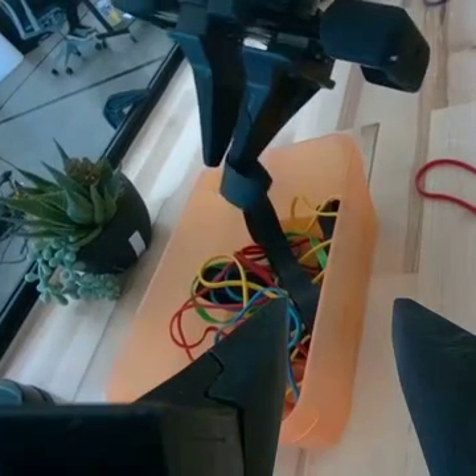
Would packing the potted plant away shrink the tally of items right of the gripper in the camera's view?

no

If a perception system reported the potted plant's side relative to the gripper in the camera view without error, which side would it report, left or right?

left

